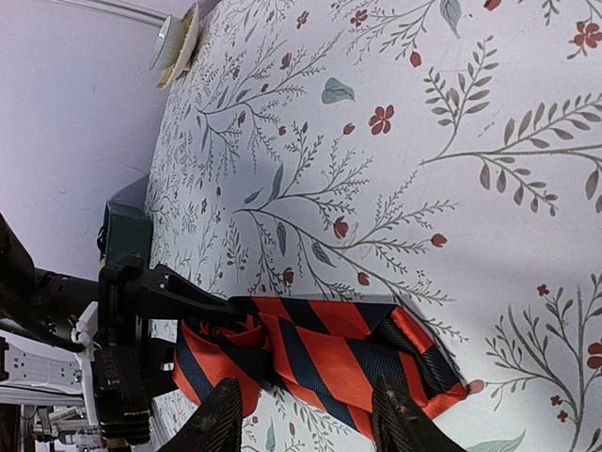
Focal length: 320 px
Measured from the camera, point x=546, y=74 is 0.09 metres away.
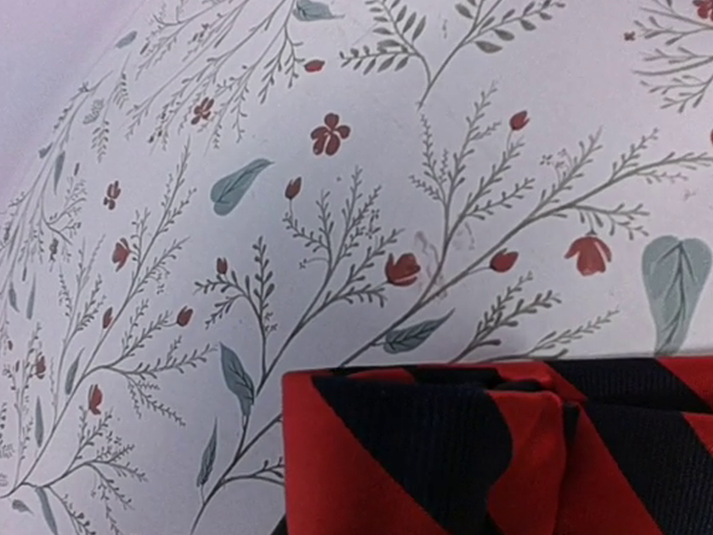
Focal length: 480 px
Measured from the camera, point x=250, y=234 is 0.18 metres away.
